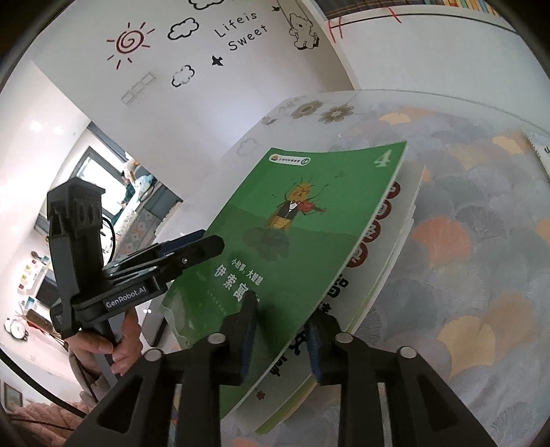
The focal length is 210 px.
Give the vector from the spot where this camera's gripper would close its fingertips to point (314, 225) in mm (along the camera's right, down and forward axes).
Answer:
(23, -45, 6)

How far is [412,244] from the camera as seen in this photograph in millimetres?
119

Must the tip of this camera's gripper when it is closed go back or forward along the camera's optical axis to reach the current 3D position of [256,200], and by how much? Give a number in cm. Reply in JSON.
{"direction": "forward", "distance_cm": 5.4}

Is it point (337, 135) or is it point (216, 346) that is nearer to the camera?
point (216, 346)

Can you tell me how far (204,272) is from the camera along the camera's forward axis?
6.77 inches

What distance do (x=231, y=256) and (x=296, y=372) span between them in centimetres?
9.9

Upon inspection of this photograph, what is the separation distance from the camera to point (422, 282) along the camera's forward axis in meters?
0.102

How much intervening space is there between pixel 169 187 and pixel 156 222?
28.3 centimetres

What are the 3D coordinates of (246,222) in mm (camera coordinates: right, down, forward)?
(-24, -14, 175)

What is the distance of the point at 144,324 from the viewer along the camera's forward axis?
305mm

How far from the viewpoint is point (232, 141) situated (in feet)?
4.430

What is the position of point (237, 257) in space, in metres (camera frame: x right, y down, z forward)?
(-0.030, 0.014, 0.161)

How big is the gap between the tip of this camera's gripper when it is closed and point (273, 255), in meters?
0.029

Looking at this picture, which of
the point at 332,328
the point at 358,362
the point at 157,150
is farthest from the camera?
the point at 157,150

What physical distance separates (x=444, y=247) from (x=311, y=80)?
1.978 m

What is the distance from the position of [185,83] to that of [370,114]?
51.41 inches

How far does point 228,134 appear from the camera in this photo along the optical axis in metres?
1.310

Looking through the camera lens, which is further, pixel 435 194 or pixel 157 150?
pixel 157 150

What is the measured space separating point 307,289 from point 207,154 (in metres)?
1.418

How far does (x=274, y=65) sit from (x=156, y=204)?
1382 millimetres

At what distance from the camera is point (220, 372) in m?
0.062

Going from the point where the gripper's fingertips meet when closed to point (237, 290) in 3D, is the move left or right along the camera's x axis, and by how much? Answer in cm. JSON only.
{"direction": "left", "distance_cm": 2.8}

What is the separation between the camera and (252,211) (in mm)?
178

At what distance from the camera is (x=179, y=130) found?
1133 mm

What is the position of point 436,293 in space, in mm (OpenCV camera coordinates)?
(93, 32, 94)

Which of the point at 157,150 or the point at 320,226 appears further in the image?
the point at 157,150

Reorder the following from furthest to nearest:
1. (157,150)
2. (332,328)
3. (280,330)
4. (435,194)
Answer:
1. (157,150)
2. (435,194)
3. (280,330)
4. (332,328)
